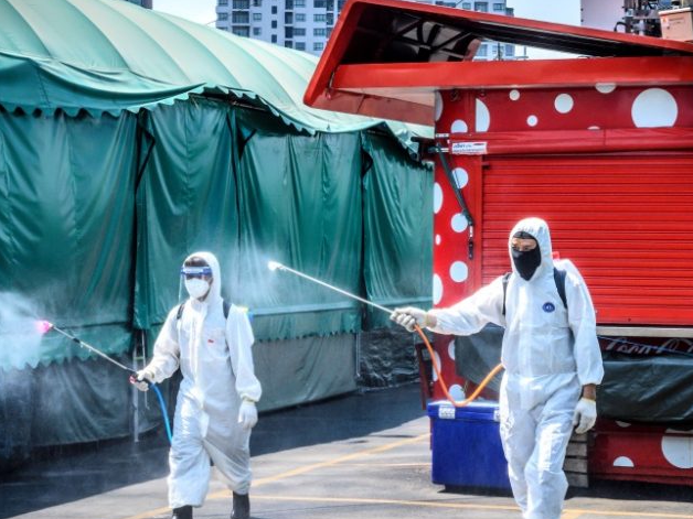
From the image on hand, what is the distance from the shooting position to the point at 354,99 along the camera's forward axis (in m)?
12.4

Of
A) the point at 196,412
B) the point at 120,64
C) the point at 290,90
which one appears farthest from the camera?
the point at 290,90

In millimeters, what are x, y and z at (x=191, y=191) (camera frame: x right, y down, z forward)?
(-1663, -734, 15249)

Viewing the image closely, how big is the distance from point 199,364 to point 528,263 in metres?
2.65

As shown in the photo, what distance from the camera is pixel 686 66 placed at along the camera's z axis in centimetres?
1068

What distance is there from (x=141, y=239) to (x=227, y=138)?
2.02 metres

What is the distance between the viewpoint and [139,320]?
1429cm

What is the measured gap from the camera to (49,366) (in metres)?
13.2

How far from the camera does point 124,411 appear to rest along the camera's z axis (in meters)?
14.3

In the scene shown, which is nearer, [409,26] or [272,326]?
[409,26]

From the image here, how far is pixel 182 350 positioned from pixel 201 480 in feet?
3.20

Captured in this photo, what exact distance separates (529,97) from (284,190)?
20.6ft

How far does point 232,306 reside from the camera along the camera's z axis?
1012 cm

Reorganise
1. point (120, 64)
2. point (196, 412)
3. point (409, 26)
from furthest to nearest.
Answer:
point (120, 64), point (409, 26), point (196, 412)

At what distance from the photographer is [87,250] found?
13.6 meters

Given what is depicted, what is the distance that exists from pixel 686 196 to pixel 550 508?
3.75 meters

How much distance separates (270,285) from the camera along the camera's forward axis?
16.8 meters

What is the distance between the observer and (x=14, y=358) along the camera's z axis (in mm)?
12413

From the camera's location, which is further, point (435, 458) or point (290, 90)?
point (290, 90)

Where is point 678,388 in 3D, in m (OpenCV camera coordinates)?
(2.51, 0.98, 10.67)

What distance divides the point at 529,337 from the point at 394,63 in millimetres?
3975

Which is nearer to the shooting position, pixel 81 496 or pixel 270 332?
pixel 81 496

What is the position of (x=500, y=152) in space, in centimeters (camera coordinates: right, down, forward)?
(125, -87, 1146)
